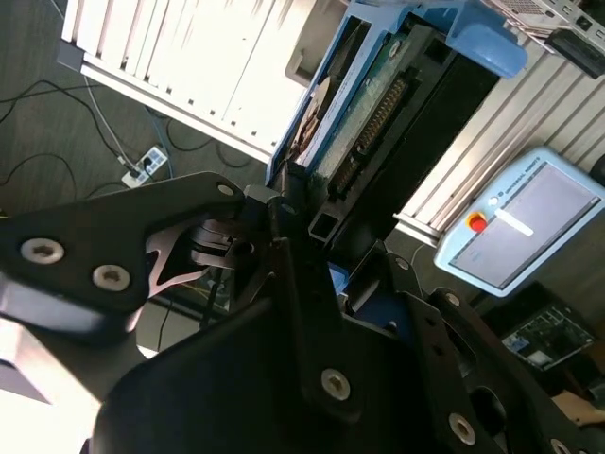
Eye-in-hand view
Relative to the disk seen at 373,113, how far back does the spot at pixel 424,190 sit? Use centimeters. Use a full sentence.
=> The spot at pixel 424,190 sits deeper in the scene than the disk seen at 373,113, by 62.0 cm.
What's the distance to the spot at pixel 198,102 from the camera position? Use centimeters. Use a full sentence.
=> The spot at pixel 198,102 is at a depth of 64.9 cm.
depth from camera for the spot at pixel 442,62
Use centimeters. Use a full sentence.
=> The z-distance from the camera to the spot at pixel 442,62 is 10.0 cm.
